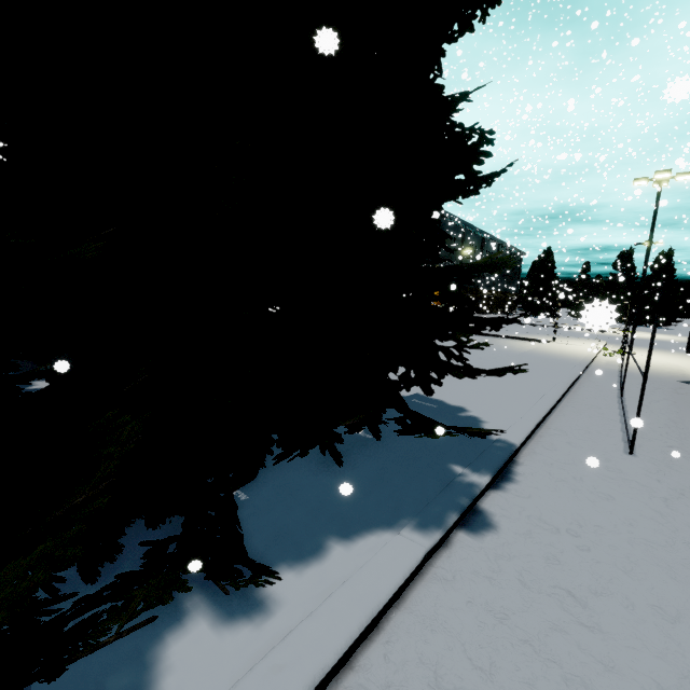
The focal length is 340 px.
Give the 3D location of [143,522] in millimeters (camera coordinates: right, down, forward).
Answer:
(-2069, 1825, 3551)

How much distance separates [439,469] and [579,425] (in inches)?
186

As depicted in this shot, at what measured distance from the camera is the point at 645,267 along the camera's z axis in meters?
18.3

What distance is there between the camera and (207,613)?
2598 millimetres

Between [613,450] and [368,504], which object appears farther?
[613,450]

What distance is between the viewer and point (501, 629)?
2.77 metres

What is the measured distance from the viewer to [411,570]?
123 inches

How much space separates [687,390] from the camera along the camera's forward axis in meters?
12.1

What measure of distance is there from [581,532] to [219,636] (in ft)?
13.1

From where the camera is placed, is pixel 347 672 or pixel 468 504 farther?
pixel 468 504

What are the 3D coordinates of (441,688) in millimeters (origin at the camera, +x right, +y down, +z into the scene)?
(653, 2323, 2334)

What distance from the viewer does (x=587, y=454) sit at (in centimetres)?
620

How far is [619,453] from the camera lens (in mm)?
6324

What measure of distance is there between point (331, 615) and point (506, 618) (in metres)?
1.49

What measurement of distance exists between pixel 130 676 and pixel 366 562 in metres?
1.83

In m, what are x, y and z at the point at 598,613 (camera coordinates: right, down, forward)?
(2.19, 2.32, 2.97)

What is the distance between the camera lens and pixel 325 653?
91.7 inches

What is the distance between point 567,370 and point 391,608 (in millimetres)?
13446

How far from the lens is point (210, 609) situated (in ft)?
8.66

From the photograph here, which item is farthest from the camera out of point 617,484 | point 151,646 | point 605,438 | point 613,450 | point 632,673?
point 605,438

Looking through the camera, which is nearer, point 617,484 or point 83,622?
point 83,622

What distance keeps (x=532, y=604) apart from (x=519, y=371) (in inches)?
114

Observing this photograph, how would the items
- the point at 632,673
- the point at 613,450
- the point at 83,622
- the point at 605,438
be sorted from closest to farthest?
the point at 83,622 → the point at 632,673 → the point at 613,450 → the point at 605,438
